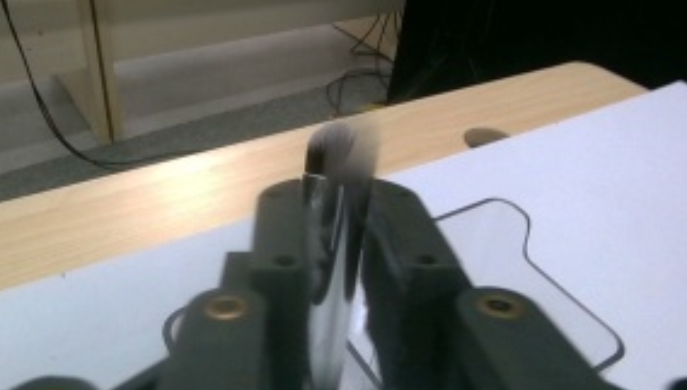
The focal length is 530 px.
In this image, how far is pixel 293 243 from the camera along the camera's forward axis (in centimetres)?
8.7

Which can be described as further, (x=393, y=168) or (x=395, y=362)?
(x=393, y=168)

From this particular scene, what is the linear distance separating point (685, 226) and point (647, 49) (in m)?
0.87

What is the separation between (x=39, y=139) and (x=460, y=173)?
137.3 cm

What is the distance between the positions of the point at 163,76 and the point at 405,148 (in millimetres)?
1405

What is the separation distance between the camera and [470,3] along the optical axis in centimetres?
140.7

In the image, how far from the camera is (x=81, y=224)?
315mm

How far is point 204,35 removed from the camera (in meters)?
1.45

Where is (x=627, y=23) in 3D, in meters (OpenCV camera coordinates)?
(0.568, -0.347, 1.122)

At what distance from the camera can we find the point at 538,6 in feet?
4.27

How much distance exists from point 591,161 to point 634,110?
0.12 meters

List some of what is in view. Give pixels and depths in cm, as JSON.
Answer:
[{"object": "slim makeup brush", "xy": [327, 265], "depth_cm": 9.1}]

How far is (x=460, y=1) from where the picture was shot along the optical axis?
54.82 inches

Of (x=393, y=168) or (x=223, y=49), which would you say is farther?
(x=223, y=49)

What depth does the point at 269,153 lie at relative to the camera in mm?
404

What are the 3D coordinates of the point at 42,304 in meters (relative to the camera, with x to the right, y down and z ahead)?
(-0.146, 0.053, 0.239)

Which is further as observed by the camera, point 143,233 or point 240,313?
point 143,233

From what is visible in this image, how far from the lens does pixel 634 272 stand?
0.33m
